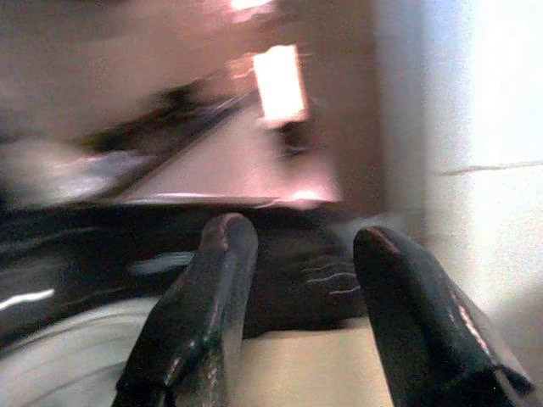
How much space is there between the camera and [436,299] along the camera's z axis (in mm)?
64

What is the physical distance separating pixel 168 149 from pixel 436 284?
88.8 cm

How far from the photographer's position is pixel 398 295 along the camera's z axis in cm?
7.1

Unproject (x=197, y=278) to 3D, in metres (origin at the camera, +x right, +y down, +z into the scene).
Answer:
(-0.015, 0.015, 0.069)

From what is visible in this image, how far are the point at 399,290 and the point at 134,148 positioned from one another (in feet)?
3.426

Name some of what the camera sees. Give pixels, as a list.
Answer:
- beige cloth [305, 365]

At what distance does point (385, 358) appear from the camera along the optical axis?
0.257ft

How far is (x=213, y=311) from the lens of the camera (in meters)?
0.062

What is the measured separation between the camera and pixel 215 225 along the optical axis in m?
0.090

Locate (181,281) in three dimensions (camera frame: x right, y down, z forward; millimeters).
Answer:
(-19, 16, 70)

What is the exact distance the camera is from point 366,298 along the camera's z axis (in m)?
0.095

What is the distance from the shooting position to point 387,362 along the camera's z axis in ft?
0.252

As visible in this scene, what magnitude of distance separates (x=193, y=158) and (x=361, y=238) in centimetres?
81.6

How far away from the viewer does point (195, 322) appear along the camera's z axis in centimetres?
6.0
